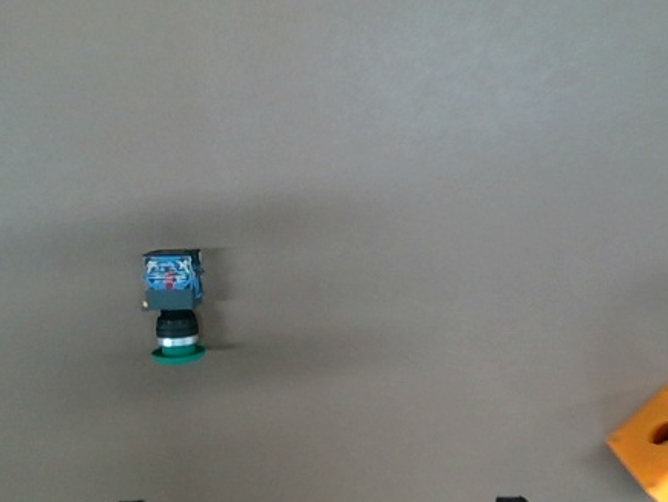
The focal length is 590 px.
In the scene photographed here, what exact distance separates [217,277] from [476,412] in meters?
0.22

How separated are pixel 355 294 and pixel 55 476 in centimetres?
28.5

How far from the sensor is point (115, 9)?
408 millimetres

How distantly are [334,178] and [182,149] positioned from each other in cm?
10.7

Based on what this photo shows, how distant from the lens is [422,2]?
0.40 m

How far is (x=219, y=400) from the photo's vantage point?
455mm

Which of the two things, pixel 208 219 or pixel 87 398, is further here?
pixel 87 398

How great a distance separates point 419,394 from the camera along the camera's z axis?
447 mm

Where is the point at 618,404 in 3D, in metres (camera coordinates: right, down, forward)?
(0.221, 0.119, 0.441)

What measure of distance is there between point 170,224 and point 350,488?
9.81 inches

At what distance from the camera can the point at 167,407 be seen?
18.02 inches

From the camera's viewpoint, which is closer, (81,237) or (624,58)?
(624,58)

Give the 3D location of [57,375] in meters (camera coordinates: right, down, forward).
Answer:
(-0.213, 0.096, 0.457)

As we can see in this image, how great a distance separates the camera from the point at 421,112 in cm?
41.0

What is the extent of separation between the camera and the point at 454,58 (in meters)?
0.40

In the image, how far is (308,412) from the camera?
17.84 inches

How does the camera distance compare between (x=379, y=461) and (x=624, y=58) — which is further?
(x=379, y=461)

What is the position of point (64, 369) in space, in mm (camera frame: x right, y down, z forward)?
(-206, 91, 456)

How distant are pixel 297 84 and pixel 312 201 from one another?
79 mm

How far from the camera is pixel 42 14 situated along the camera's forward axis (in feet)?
1.35

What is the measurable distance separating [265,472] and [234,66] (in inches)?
12.01
